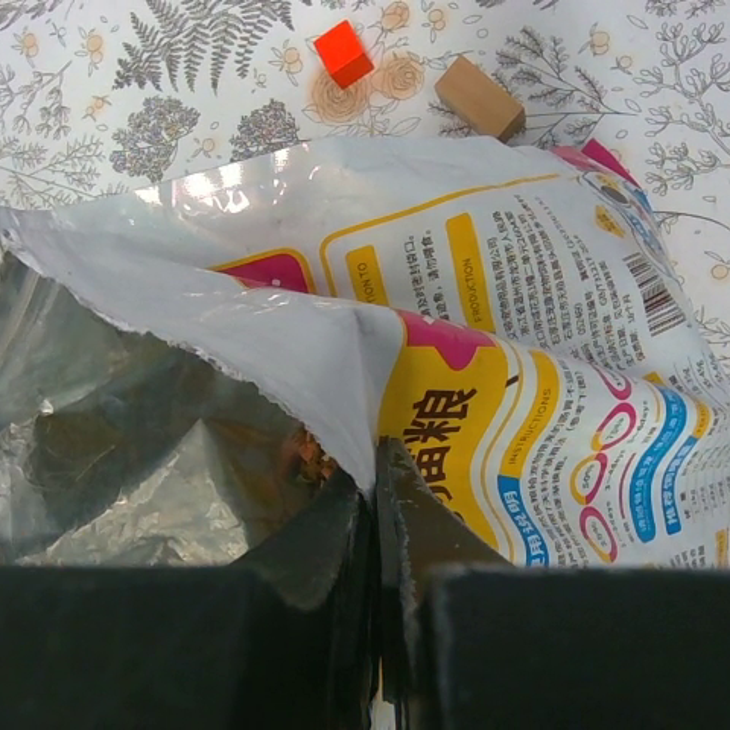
The estimated width of the wooden block at column 470, row 92 is 3 centimeters.
The longest side of the wooden block at column 470, row 92 is approximately 5 centimeters.
The depth at the wooden block at column 470, row 92 is 38 centimeters.
